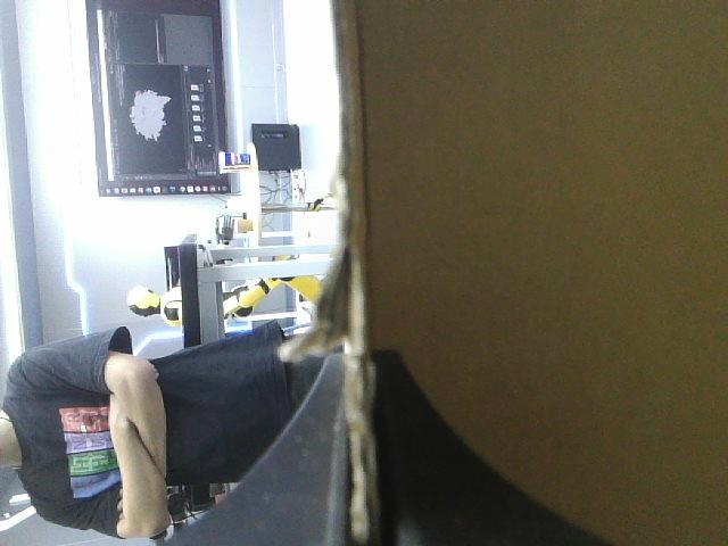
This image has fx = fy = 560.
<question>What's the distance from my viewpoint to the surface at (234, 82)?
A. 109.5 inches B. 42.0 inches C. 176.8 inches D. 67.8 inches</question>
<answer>C. 176.8 inches</answer>
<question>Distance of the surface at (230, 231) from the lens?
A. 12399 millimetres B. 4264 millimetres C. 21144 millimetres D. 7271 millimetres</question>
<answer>B. 4264 millimetres</answer>
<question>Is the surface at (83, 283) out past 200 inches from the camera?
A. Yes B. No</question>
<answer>B. No</answer>
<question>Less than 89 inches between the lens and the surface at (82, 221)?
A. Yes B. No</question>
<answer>B. No</answer>
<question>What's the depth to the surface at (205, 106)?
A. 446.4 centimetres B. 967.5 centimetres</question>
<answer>A. 446.4 centimetres</answer>
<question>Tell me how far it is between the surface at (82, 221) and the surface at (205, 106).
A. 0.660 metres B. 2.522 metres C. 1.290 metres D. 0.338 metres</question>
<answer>C. 1.290 metres</answer>
